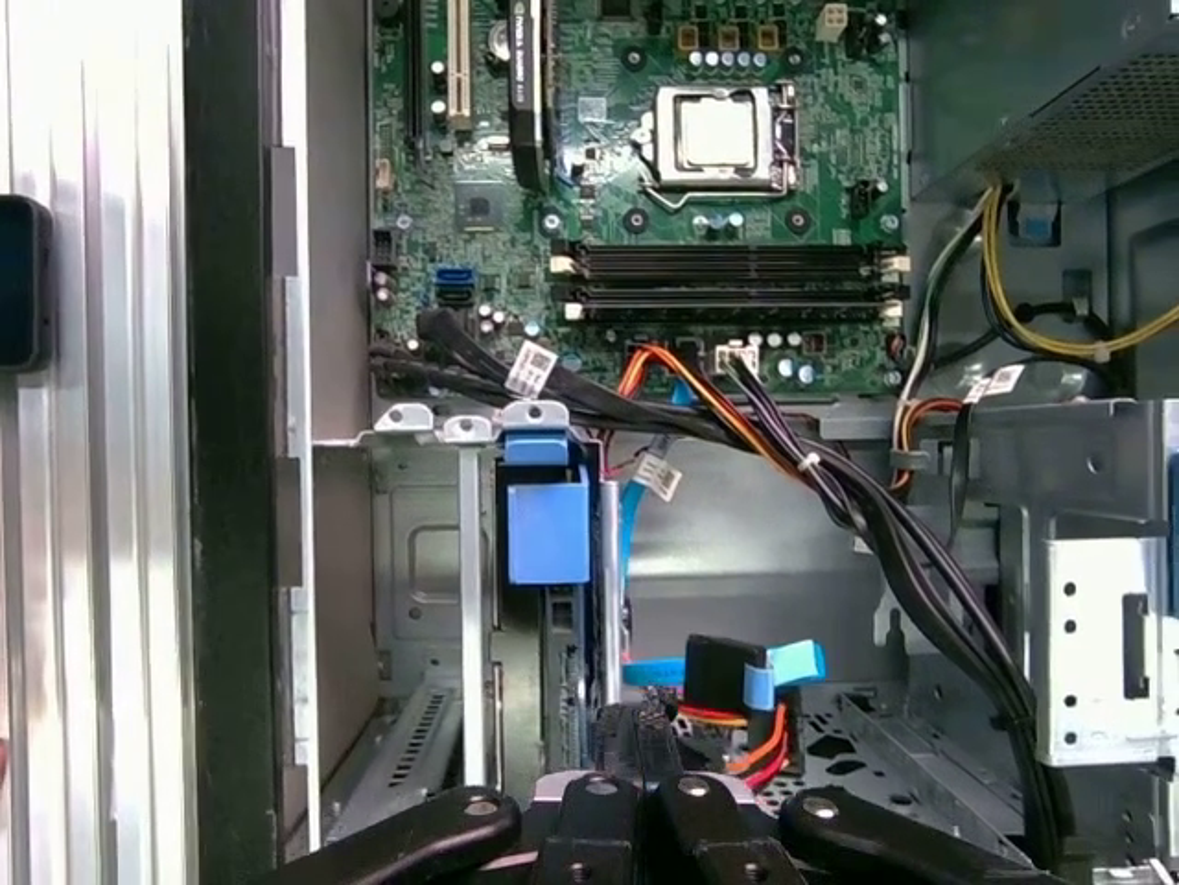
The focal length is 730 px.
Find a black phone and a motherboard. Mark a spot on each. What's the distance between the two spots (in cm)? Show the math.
Black phone: pixel (26, 222), depth ~ 32.6 cm
Motherboard: pixel (612, 176), depth ~ 33.4 cm
Gap across the image ~ 26.6 cm
Depth gap = 33.4 - 32.6 = 0.8 cm
Straight-line distance = sqrt(gap across the image**2 + depth gap**2) = sqrt(26.6**2 + 0.8**2) = 26.6 cm
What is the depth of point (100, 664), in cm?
34.1
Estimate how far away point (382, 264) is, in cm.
31.9
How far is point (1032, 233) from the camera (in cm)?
35.3
